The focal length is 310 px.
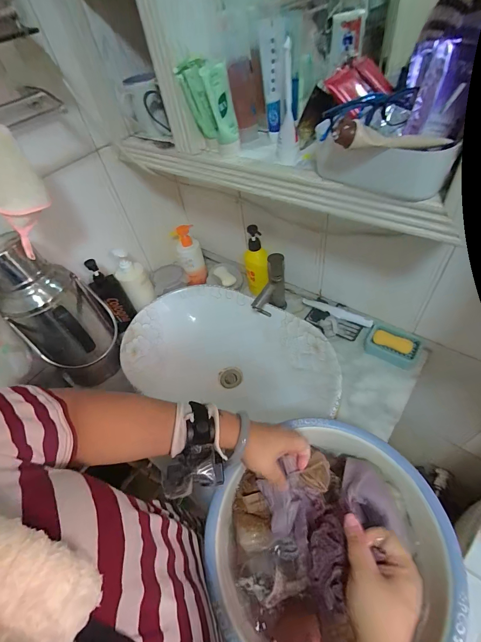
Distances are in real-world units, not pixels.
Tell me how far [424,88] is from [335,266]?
440mm

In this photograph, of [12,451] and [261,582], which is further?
[261,582]

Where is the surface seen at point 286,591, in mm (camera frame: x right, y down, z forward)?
(67, 398, 451)

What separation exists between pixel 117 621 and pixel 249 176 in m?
0.591

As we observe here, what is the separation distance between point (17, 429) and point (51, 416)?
37 mm

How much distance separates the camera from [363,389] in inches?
28.31

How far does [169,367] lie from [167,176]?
1.666ft

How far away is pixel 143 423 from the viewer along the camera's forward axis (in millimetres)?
379

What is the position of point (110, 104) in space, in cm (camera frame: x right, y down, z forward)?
(-27.8, -46.4, 65.7)

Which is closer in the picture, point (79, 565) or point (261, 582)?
point (79, 565)

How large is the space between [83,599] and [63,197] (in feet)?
2.347

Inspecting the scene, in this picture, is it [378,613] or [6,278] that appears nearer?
[378,613]

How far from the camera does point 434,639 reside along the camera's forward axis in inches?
14.71

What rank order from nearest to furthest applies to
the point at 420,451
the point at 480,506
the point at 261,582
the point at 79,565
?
1. the point at 79,565
2. the point at 261,582
3. the point at 480,506
4. the point at 420,451

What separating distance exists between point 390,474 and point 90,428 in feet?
1.519

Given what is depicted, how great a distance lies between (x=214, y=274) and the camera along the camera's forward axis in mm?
999

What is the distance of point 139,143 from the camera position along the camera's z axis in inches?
26.85

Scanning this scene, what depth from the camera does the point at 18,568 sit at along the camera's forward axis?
6.87 inches

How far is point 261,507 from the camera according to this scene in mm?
476

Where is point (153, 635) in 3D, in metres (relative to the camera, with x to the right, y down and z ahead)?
(-0.073, 0.263, 0.255)

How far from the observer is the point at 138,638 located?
24.2 centimetres

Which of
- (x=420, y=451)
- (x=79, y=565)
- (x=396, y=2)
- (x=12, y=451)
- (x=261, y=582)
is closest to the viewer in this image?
(x=79, y=565)

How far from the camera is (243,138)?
1.959 ft
